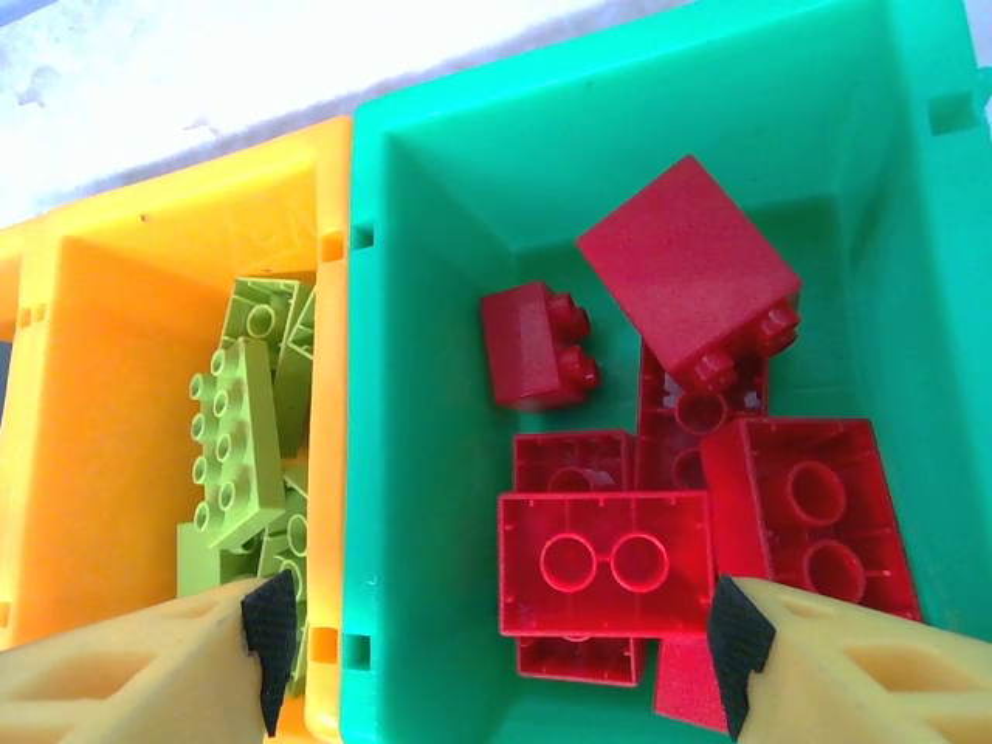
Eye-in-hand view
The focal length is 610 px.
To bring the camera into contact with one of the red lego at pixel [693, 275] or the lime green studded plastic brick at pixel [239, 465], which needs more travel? the lime green studded plastic brick
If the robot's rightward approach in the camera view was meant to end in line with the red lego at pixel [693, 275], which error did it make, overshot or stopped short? stopped short
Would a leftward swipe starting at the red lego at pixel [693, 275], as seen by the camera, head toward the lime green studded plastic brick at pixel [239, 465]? yes
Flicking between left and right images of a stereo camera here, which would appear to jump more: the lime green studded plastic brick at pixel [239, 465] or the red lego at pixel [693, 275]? the red lego
